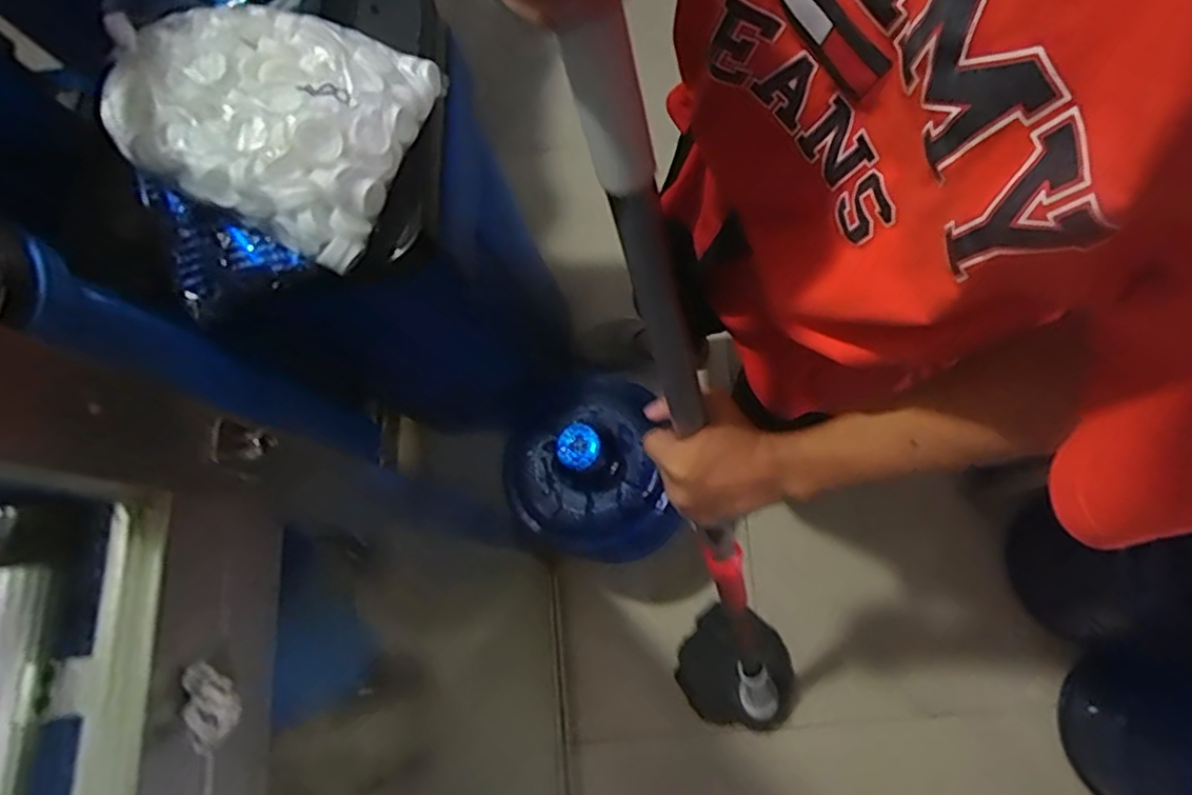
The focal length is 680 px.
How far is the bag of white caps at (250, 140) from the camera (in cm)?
56.2
